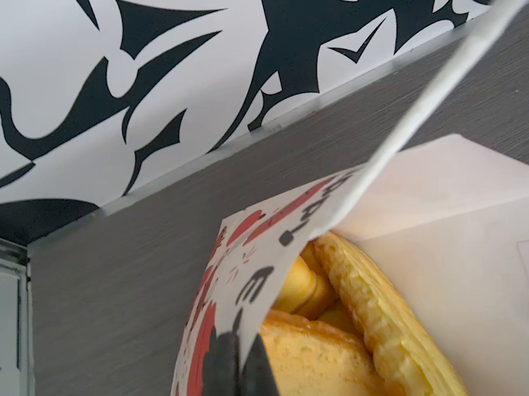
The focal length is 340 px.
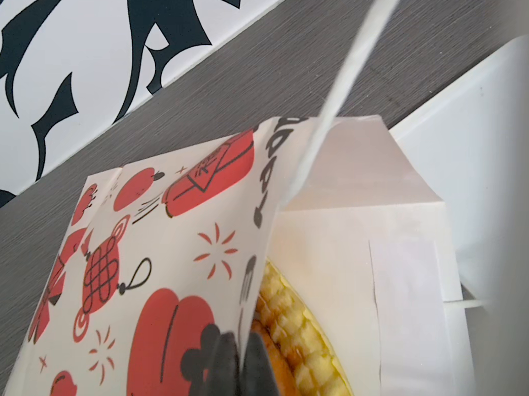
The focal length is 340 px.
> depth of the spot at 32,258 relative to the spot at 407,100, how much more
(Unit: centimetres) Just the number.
6.1
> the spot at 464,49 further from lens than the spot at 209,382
yes
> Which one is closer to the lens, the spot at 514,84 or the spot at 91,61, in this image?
spot at 514,84
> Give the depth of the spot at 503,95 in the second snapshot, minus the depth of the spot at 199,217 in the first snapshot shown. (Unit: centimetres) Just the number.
-13.5
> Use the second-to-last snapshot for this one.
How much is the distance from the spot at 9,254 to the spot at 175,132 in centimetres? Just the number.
32.1
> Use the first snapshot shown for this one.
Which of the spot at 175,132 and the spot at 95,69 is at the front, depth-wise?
spot at 95,69
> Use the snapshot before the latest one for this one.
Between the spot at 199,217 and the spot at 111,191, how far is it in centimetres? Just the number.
15.6
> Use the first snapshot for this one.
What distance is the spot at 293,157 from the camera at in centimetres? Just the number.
46.9
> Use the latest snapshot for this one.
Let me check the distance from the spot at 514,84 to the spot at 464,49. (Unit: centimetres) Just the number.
6.2
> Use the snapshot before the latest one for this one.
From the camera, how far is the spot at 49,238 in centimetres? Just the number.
50.8
